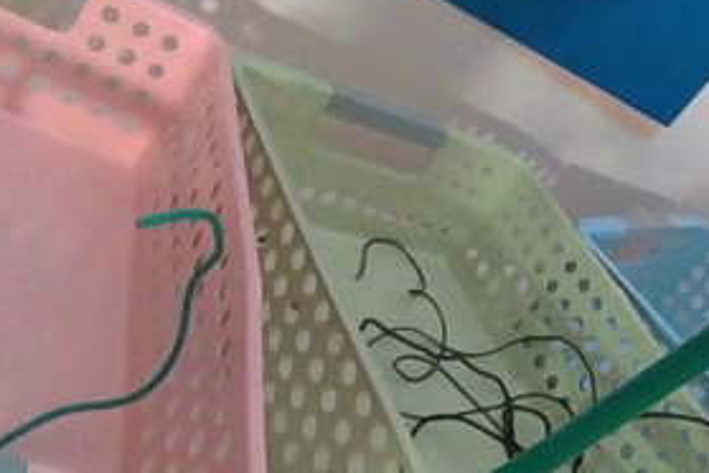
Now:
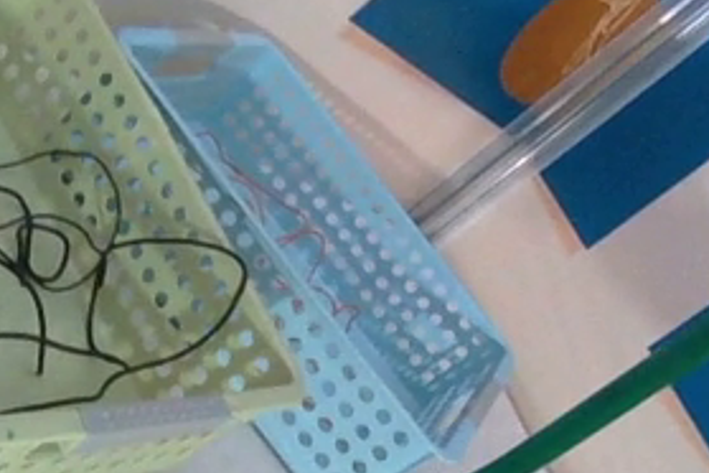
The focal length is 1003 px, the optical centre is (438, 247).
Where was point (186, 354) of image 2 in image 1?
out of view
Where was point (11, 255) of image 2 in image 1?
[504, 433]
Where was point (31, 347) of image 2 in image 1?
out of view
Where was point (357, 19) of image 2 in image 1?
out of view
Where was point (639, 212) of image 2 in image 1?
out of view
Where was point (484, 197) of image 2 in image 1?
out of view
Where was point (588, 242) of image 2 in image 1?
out of view
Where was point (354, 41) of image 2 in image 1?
out of view
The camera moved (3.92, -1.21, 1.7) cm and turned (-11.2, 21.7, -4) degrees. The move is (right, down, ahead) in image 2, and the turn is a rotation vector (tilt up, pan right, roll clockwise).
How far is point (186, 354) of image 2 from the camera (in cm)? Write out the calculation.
Match in image 1: out of view, so can't triangulate
Estimated depth ≈ 48.0 cm
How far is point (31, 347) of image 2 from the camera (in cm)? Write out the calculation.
Match in image 1: out of view, so can't triangulate
Estimated depth ≈ 45.0 cm
